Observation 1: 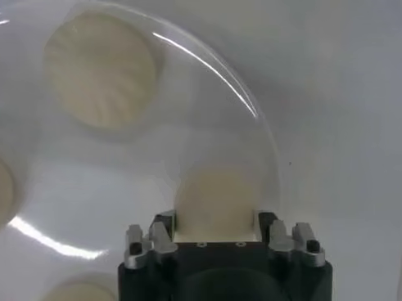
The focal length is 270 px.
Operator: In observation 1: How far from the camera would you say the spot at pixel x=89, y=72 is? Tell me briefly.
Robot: 206mm, roughly.
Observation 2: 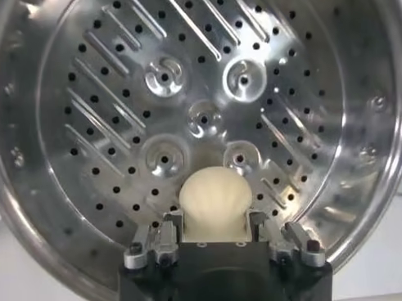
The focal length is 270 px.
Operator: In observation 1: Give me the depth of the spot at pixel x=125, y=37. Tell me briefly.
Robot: Looks like 206mm.
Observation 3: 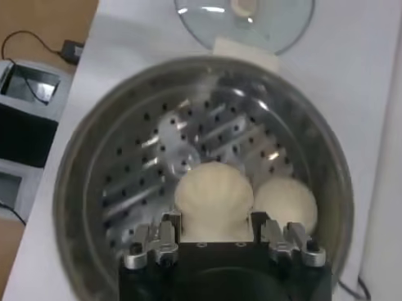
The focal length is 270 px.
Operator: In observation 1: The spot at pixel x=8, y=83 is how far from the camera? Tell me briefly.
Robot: Around 234mm.
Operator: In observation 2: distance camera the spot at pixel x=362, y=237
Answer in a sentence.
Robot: The depth is 215mm.
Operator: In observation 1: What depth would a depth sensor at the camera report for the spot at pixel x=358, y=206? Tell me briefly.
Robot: 278mm.
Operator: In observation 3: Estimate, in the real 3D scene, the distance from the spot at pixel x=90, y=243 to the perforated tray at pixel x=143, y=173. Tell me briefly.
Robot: Roughly 99mm in a straight line.
